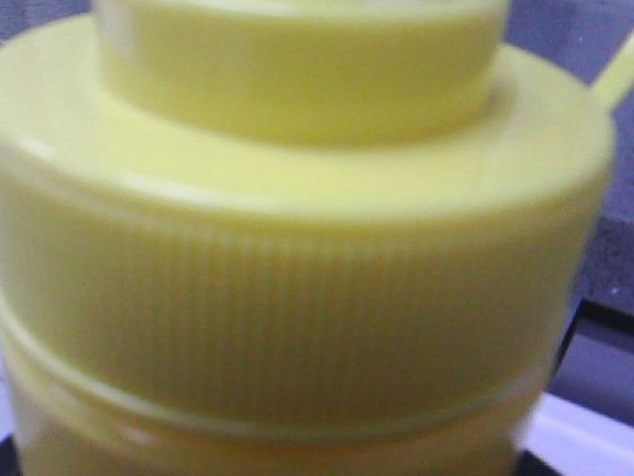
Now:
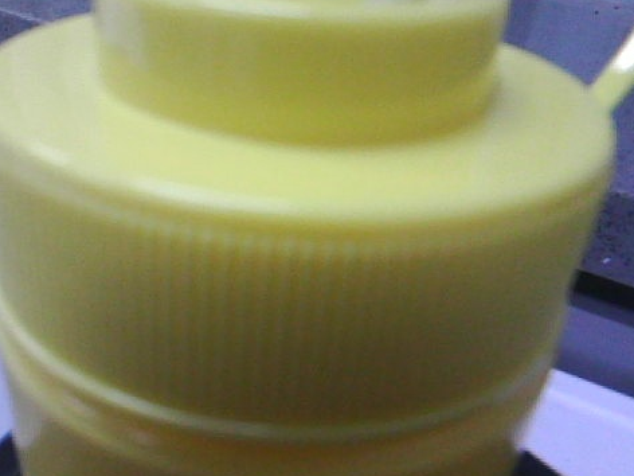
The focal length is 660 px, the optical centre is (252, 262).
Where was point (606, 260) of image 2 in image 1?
[614, 290]
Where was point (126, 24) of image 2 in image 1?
moved
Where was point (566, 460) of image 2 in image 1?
out of view
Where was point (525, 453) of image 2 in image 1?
on the gripper
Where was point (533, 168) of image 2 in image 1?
moved
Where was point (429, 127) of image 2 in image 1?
moved
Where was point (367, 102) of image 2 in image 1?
moved
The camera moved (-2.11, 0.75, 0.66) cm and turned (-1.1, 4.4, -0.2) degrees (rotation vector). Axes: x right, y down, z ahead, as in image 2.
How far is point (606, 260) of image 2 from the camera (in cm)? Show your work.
In image 1: (614, 290)
Lens distortion: small
Without the rotation = (614, 290) rotated by (1.1, -4.4, 0.2) degrees = (550, 278)
Shift in x = 550 − 606 = -56 px
Pixels from centre = 550 − 252 = 298 px
Depth = (focal length × move right − pixels from centre × move ahead) ÷ shift = (660 × (-2.11) − 298 × 0.66) ÷ (-56) = (-1392.6 − 196.68) ÷ (-56) = -1589.28 ÷ (-56) = 28.4 cm
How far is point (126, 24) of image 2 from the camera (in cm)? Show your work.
In image 1: it moved, so can't triangulate
Estimated depth ≈ 5.9 cm
